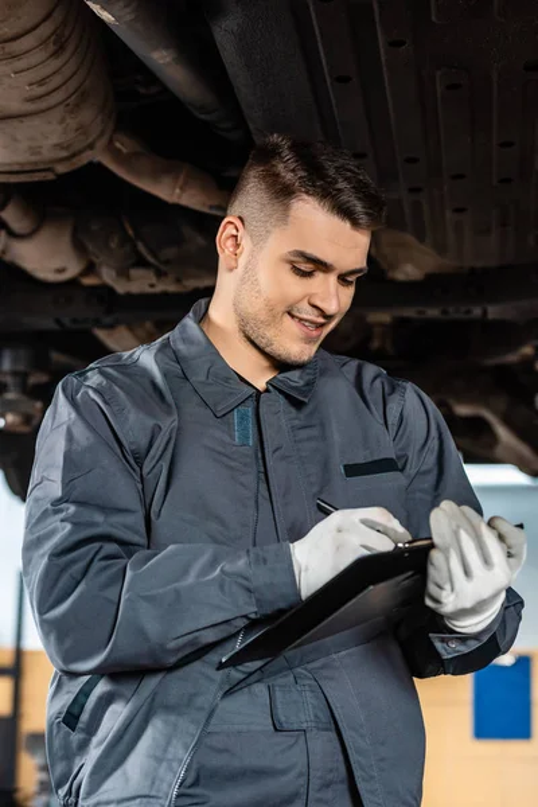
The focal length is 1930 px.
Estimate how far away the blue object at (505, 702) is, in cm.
749.3
